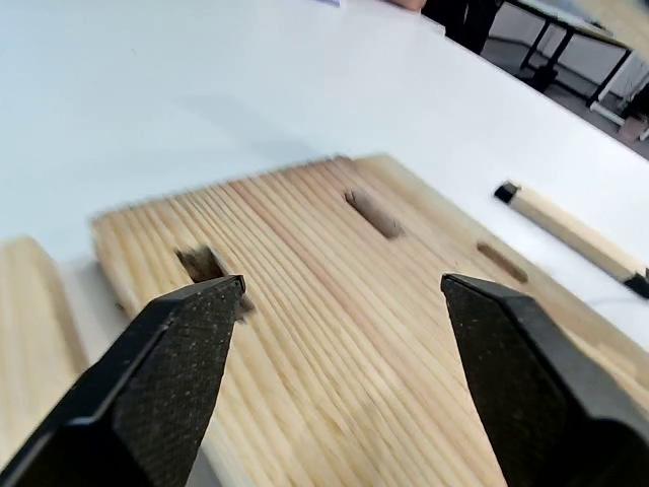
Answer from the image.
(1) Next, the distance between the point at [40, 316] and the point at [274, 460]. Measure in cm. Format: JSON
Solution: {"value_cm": 9.4}
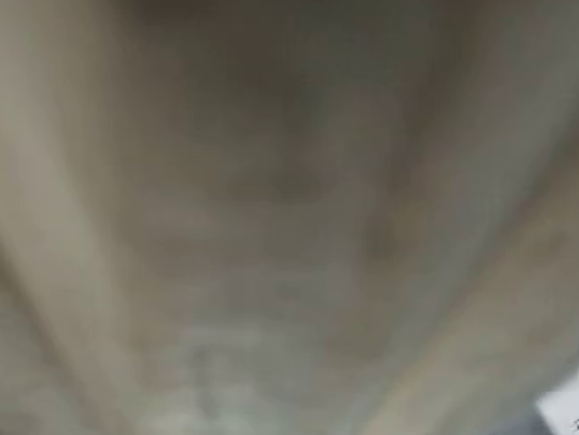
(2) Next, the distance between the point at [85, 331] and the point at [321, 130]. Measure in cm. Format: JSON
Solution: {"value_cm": 2.6}
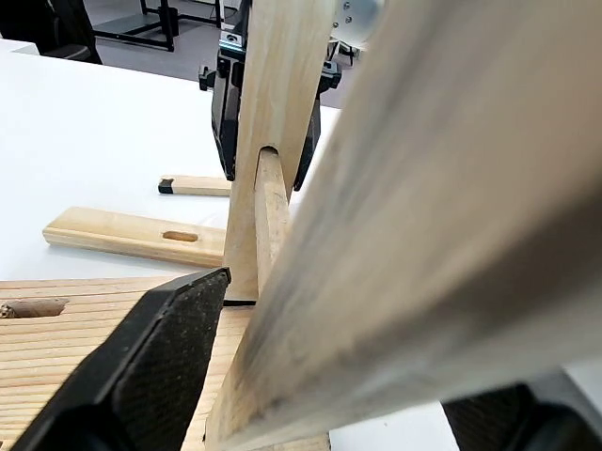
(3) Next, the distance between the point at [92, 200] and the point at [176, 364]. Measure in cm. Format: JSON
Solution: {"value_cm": 29.4}
